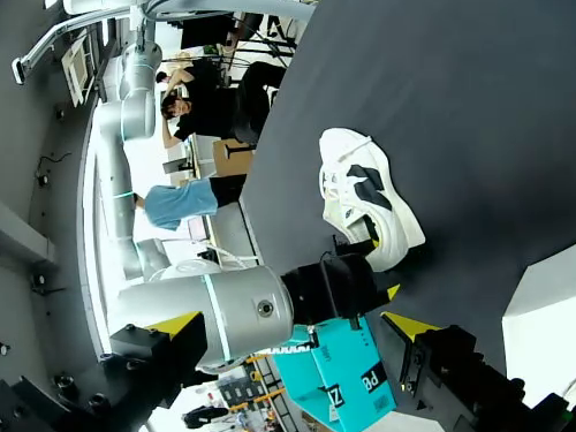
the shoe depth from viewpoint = 35.6 cm
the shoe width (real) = 13.0 cm
